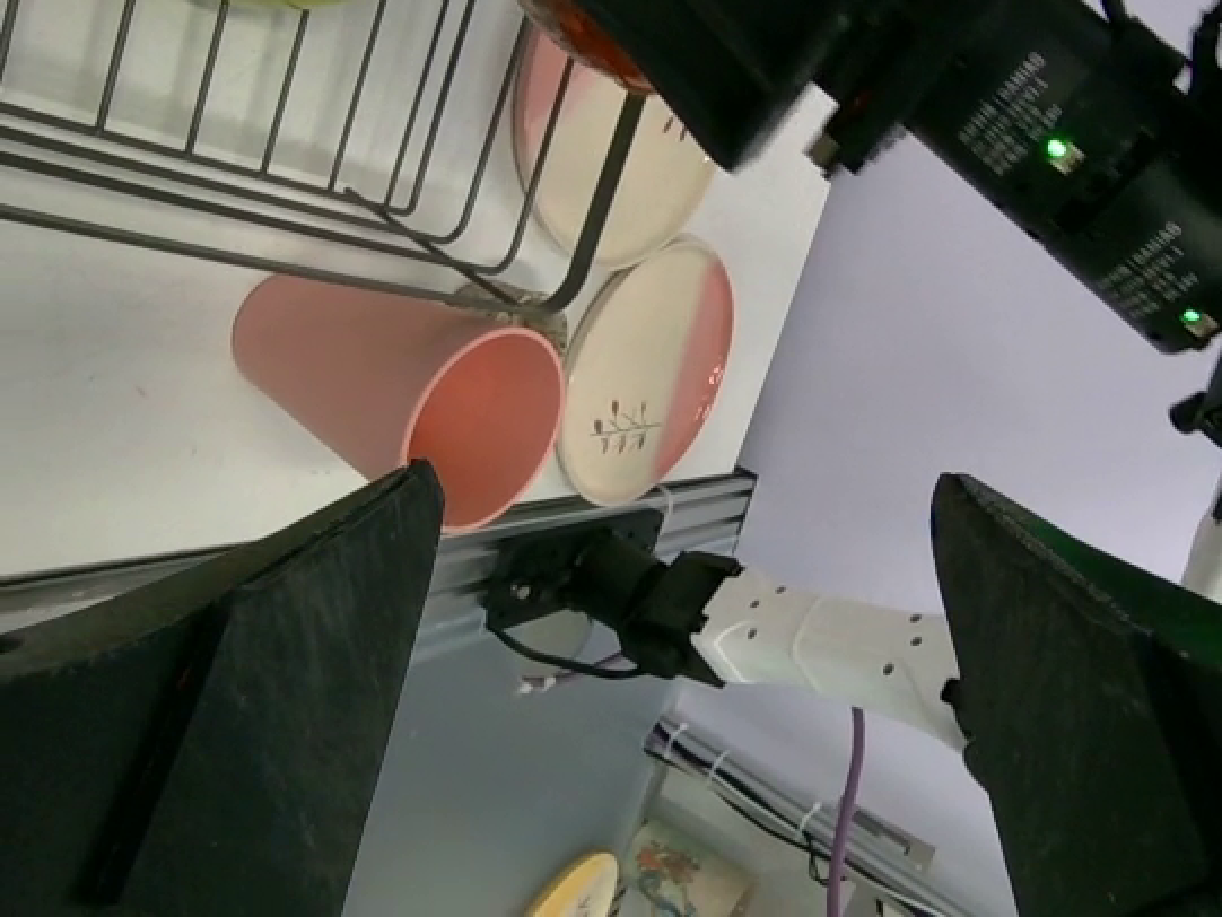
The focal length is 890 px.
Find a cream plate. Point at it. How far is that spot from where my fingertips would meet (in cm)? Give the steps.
Where the fingertips would meet: pixel (684, 486), depth ~ 14.9 cm
Cream plate: pixel (656, 339), depth ~ 66.8 cm
Forward = object depth - fingertip depth = 66.8 - 14.9 = 51.9 cm
Right of the fingertips ~ -4.2 cm
Down from the fingertips ~ -4.8 cm
Total distance = sqrt(forward**2 + right**2 + down**2) = sqrt(51.9**2 + (-4.2)**2 + (-4.8)**2) = 52.3 cm
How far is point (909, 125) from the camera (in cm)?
25.6
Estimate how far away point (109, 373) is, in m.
0.342
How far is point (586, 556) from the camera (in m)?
0.663
